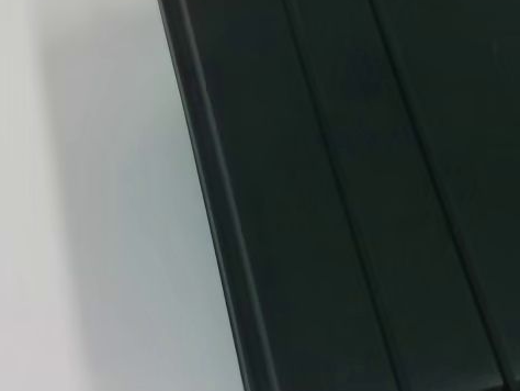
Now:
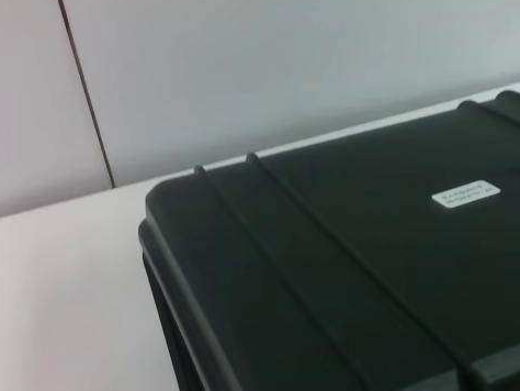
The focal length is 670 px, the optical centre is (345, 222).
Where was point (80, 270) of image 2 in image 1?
[74, 4]
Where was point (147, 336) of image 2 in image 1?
[153, 95]
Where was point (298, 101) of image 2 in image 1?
out of view
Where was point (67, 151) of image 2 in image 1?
out of view
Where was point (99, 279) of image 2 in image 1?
[97, 18]
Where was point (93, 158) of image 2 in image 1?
out of view
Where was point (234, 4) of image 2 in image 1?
out of view
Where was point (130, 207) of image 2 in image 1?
out of view
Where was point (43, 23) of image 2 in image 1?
out of view
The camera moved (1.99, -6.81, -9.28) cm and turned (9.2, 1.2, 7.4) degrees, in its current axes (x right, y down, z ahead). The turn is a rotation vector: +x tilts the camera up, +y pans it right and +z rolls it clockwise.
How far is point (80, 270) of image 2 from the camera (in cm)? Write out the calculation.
Same point in image 1: (74, 4)
Lens distortion: small
With the camera's turn undone = (74, 4) rotated by (-9.2, -1.2, -7.4) degrees = (49, 152)
Parallax in y = 152 - 270 = -118 px
Pixels from centre = 152 - 222 = -70 px
Depth = (focal length * move down - pixels from centre * move ahead) / parallax = (670 * (-6.81) - (-70) * (-9.28)) / (-118) = (-4562.7 - 649.6) / (-118) = -5212.3 / (-118) = 44.2 cm
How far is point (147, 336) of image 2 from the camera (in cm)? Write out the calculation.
Same point in image 1: (153, 95)
Lens distortion: small
With the camera's turn undone = (153, 95) rotated by (-9.2, -1.2, -7.4) degrees = (133, 230)
Parallax in y = 230 - 336 = -106 px
Pixels from centre = 230 - 222 = 8 px
Depth = (focal length * move down - pixels from centre * move ahead) / parallax = (670 * (-6.81) - 8 * (-9.28)) / (-106) = (-4562.7 - (-74.24)) / (-106) = -4488.46 / (-106) = 42.3 cm
